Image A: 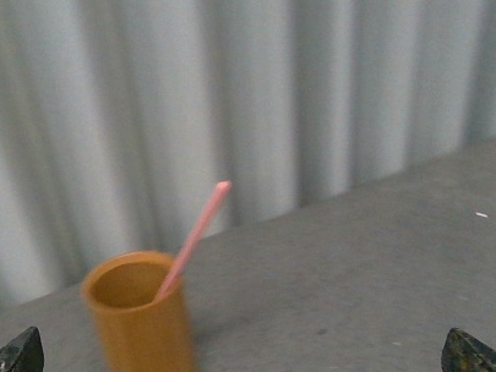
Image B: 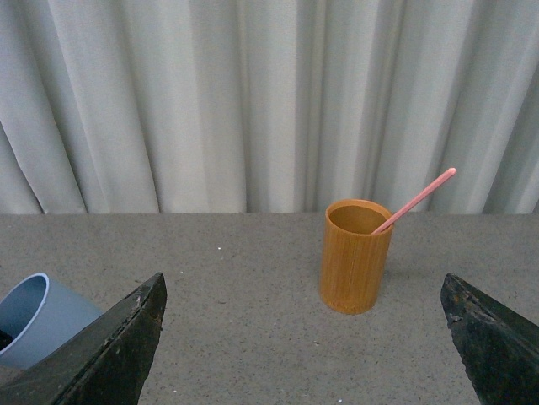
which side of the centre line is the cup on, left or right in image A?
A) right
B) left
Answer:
B) left
